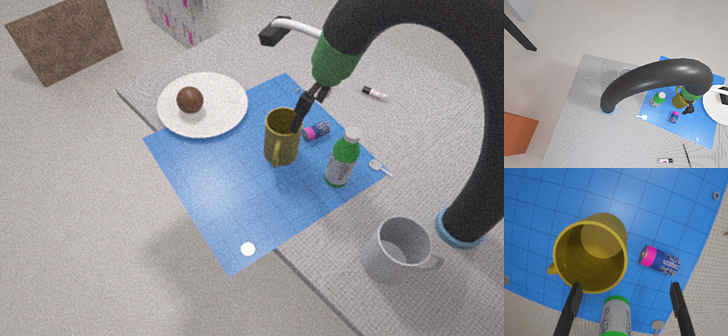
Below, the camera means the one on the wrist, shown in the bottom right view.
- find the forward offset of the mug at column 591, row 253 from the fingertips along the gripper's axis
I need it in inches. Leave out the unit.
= 4.2
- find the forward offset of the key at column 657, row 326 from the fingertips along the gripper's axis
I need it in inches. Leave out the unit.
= 3.1
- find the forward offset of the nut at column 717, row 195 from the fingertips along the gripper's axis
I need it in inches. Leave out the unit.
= 5.4
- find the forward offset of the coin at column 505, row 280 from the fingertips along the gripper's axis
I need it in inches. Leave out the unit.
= 3.5
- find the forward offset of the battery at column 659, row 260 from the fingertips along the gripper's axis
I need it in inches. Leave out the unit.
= 3.3
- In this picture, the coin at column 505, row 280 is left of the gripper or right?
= left
